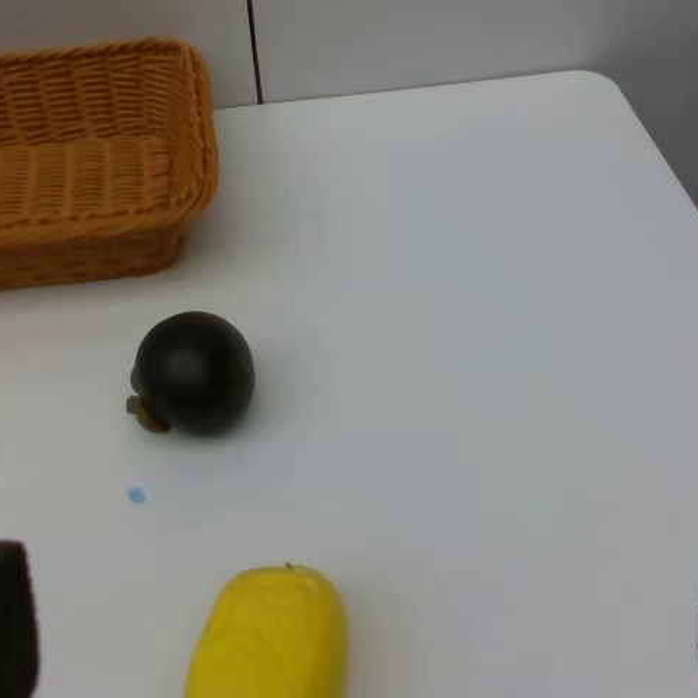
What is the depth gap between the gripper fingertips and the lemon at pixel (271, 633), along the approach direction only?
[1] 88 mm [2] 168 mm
2

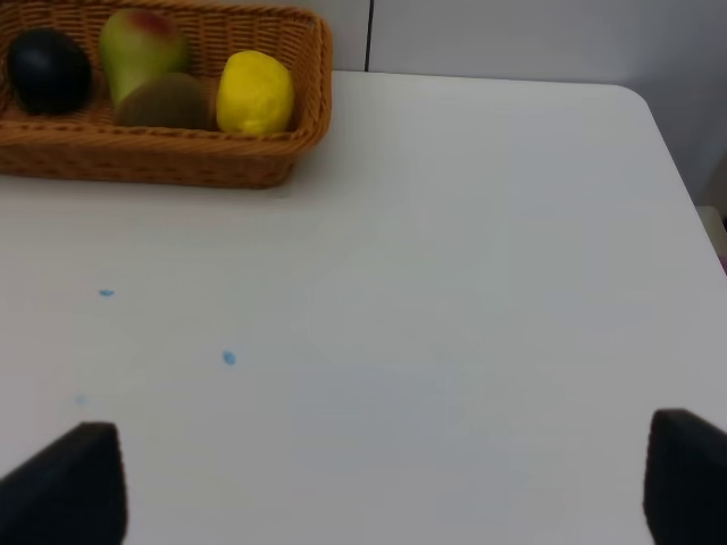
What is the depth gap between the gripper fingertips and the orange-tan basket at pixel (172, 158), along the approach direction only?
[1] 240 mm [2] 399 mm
2

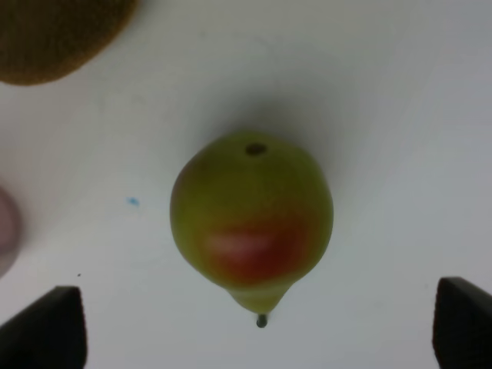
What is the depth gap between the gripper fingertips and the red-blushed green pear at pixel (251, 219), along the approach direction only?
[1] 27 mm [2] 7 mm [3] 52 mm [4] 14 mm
3

